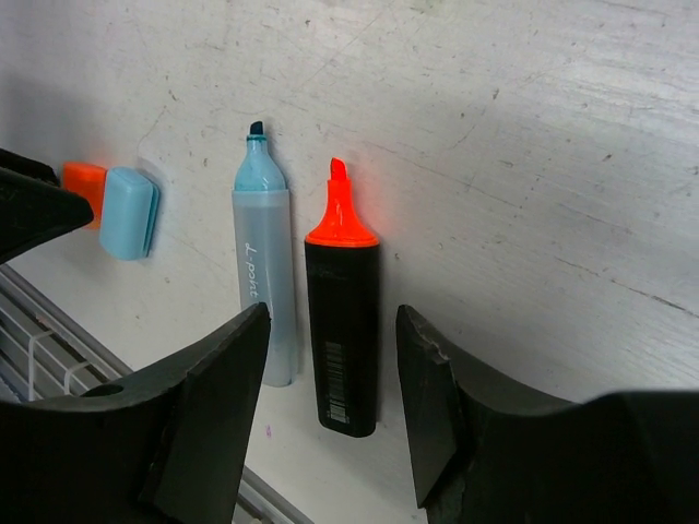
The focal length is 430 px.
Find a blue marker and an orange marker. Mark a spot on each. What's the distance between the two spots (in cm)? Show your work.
Blue marker: pixel (260, 193), depth: about 15.5 cm
Orange marker: pixel (341, 246), depth: about 14.0 cm
Offset across the image: about 3.6 cm
Depth offset = 15.5 - 14.0 = 1.5 cm
Distance = sqrt(offset across the image^2 + depth offset^2) = sqrt(3.6^2 + 1.5^2) = 3.9 cm
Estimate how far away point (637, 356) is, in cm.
11.7
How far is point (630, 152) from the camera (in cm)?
10.8
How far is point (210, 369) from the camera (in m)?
0.09
